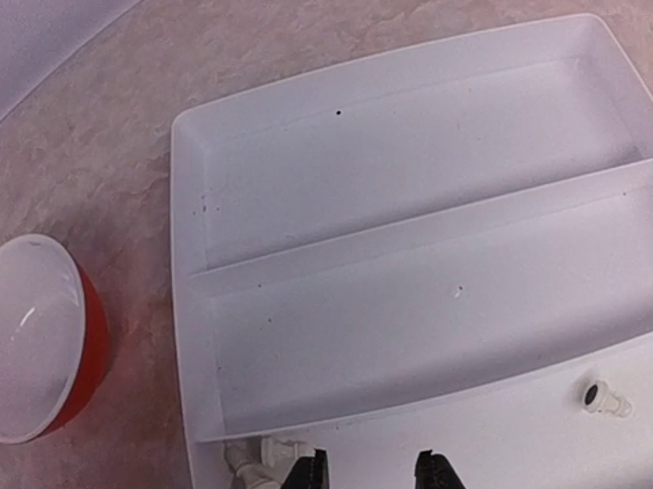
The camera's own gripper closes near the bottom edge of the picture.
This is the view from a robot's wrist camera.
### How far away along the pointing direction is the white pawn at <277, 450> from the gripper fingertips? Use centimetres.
Approx. 8.2cm

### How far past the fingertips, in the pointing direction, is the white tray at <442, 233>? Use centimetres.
Approx. 15.1cm

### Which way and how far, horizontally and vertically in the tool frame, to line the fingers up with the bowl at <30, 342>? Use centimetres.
Left: 20.9cm, down: 7.8cm

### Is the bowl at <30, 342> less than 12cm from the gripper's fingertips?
No

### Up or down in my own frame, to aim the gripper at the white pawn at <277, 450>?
Down

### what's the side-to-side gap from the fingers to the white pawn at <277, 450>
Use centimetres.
Left: 4.2cm

